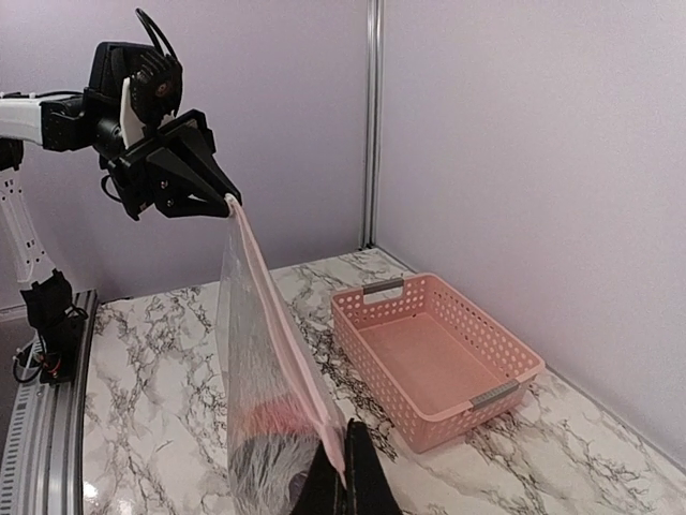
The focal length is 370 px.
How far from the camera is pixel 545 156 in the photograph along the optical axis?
508mm

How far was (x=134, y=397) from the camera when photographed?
0.47 metres

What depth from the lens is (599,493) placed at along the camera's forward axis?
309 mm

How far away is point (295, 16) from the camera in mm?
731

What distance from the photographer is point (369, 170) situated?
0.96 meters

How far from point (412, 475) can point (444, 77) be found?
0.70 metres

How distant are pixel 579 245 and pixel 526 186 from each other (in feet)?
0.44

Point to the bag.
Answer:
(252, 355)

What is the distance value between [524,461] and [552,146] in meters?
0.46

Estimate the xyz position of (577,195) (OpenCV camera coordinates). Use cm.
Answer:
(36.6, -8.8, 46.9)

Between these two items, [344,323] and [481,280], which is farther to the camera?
[481,280]

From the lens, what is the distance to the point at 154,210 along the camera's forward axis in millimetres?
755

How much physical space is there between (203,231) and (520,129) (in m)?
0.70

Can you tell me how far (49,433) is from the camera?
377 millimetres

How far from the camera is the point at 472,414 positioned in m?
0.40

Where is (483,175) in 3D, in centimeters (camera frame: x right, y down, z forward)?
(27.8, -14.6, 63.6)

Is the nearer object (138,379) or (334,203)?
(138,379)

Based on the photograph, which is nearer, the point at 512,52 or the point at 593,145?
the point at 593,145
